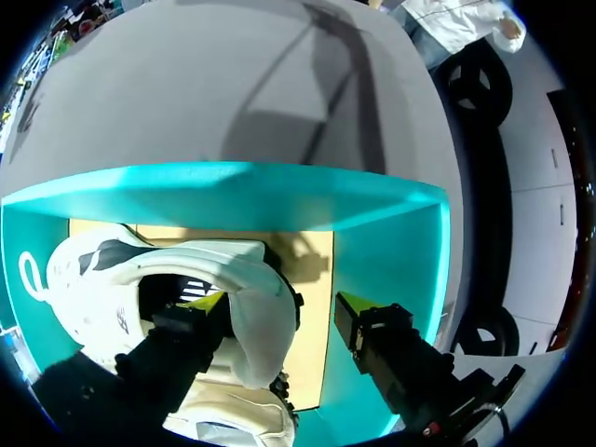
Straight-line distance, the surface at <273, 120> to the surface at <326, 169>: 0.173 m.
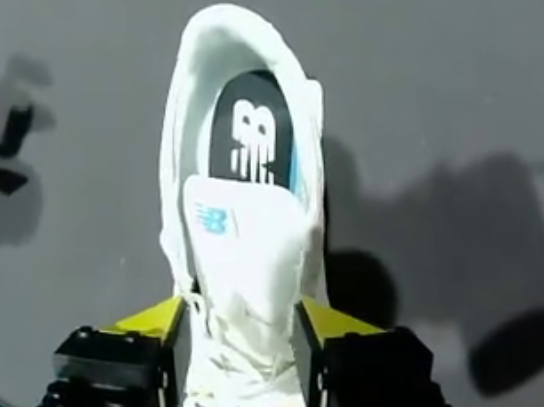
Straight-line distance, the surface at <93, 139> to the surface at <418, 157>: 0.260 m.
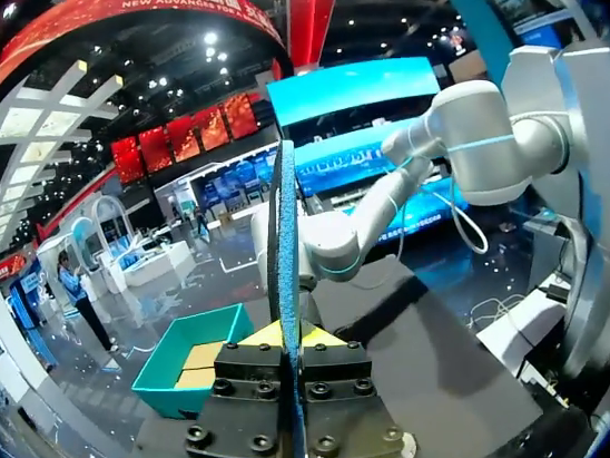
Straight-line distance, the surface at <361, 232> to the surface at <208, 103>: 6.346 m.
